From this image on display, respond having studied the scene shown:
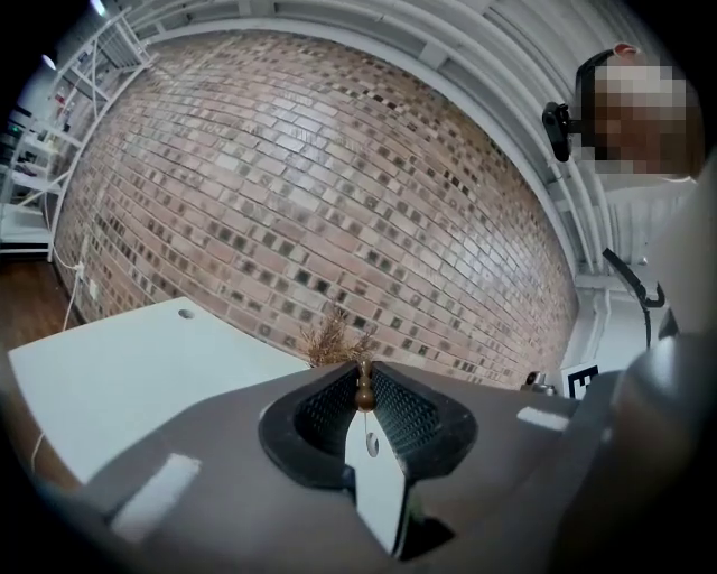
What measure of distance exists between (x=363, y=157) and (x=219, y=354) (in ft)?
2.760

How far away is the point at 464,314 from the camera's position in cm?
76.0

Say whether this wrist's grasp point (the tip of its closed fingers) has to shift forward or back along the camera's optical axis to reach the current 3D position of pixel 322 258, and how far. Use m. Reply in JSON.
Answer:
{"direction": "forward", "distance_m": 0.477}

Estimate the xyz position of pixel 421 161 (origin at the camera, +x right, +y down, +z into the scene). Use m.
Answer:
(0.276, -0.548, 0.642)

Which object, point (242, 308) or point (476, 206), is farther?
point (476, 206)

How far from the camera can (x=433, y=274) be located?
0.695 metres

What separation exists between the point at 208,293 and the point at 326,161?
66.0 cm

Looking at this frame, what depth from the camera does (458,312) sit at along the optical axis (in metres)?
0.749

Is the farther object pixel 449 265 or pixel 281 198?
pixel 449 265

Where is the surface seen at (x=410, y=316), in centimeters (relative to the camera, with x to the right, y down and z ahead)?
(21.1, 14.0, 68.8)

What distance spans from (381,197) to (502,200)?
2.642ft

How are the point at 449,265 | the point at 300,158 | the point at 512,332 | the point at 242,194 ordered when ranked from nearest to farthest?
1. the point at 242,194
2. the point at 300,158
3. the point at 449,265
4. the point at 512,332

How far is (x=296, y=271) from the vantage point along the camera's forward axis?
0.571 meters

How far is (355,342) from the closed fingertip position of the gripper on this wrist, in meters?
0.565

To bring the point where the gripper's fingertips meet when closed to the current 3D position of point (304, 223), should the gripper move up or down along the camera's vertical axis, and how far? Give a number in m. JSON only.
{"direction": "up", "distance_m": 0.265}

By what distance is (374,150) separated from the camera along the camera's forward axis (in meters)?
0.592

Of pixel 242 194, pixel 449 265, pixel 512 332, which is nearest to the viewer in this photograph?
pixel 242 194

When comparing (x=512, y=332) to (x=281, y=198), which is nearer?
(x=281, y=198)

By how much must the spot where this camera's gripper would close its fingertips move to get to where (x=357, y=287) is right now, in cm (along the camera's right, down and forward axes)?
(-1.7, -3.8, 51.6)

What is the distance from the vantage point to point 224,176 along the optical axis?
1.549ft

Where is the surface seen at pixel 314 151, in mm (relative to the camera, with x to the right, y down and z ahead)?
(-177, -505, 541)

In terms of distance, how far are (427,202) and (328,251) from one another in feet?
1.547

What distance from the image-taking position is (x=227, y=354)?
0.394 metres

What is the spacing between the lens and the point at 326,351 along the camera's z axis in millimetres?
413

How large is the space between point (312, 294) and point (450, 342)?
2.272 ft

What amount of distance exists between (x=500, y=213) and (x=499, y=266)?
1.022 ft

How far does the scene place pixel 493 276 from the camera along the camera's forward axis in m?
0.790
